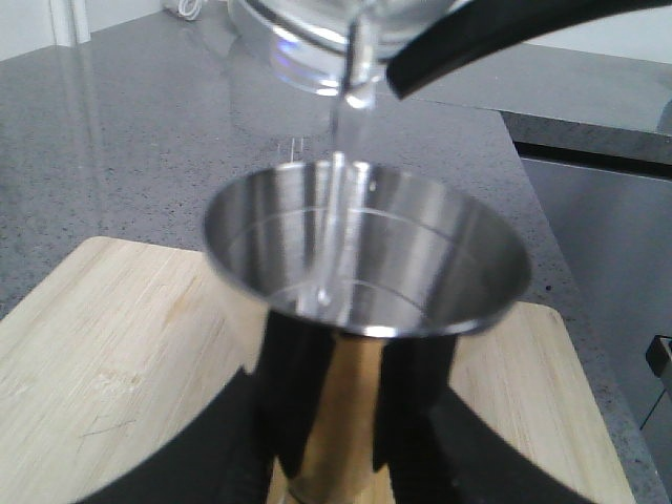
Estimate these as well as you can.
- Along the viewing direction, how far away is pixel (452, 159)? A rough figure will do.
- It's about 54 cm away.
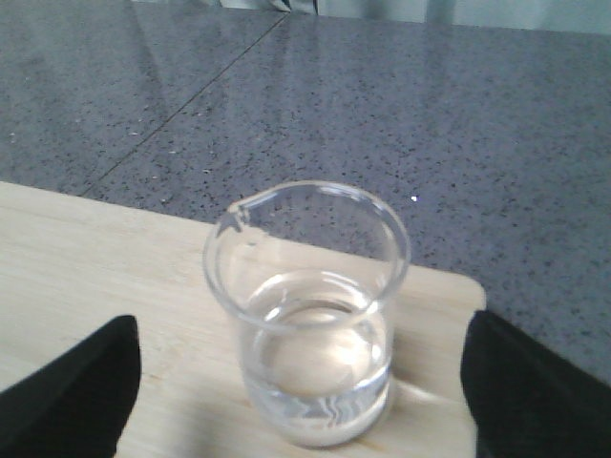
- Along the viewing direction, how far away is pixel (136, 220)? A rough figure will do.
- It's about 21 cm away.
